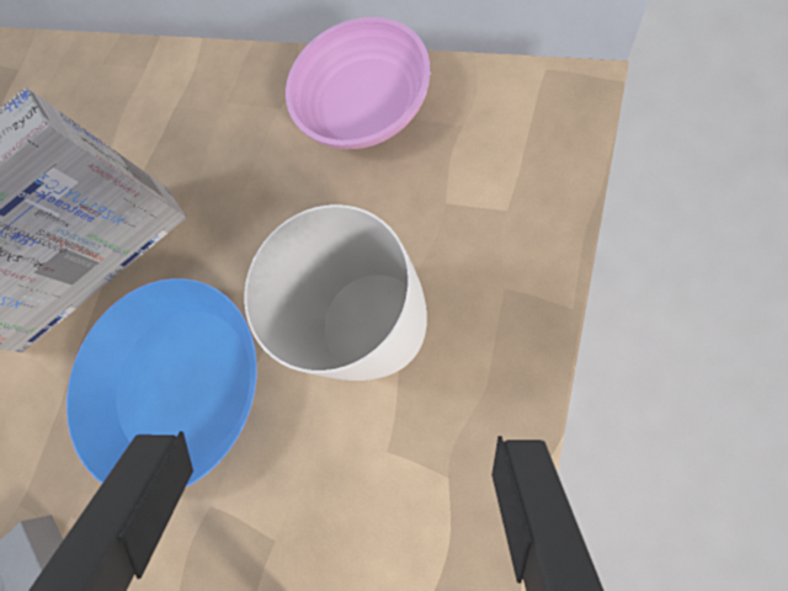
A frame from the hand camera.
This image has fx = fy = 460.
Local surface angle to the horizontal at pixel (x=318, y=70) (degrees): 48
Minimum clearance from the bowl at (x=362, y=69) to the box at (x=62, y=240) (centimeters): 11
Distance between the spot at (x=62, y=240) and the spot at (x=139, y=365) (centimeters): 9
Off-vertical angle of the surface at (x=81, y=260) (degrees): 0
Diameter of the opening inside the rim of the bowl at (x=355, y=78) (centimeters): 9
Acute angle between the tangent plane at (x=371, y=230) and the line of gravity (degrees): 1
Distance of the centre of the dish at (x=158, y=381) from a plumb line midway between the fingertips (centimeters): 17
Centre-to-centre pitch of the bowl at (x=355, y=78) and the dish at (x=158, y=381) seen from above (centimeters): 23
